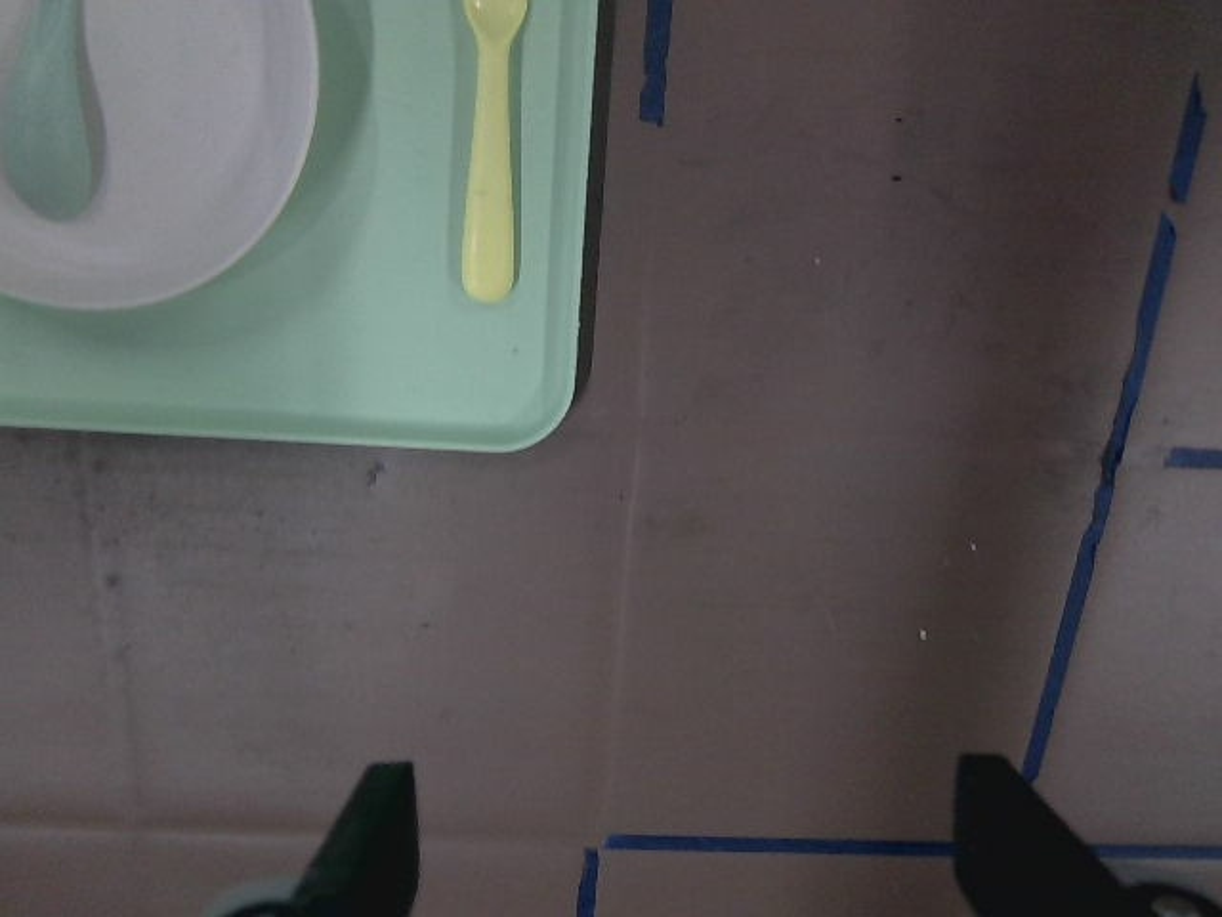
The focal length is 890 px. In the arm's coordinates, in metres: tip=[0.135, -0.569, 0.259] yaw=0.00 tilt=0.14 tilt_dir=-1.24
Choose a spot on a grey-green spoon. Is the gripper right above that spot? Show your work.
Grey-green spoon: at (44, 125)
Spot straight below the gripper: (614, 444)
Gap right in the image ~ -0.230 m
Gap up in the image ~ 0.144 m
Image right, in the arm's axes = (cos(yaw), sin(yaw)) = (cos(0.00), sin(0.00)) = (1.000, 0.000)
Image up, in the arm's axes = (-sin(yaw), cos(yaw)) = (0.000, 1.000)
Move = gap right * image right + gap up * image up = -0.230 * (1.000, 0.000) + 0.144 * (0.000, 1.000) = (-0.230, 0.144) m
New position = tip + move = (0.135, -0.569) + (-0.230, 0.144) = (-0.095, -0.425) m
Length of the move = sqrt((-0.230)**2 + 0.144**2) = 0.271 m
Lined up (within 0.02 m)? 0.271 >= 0.02, so no
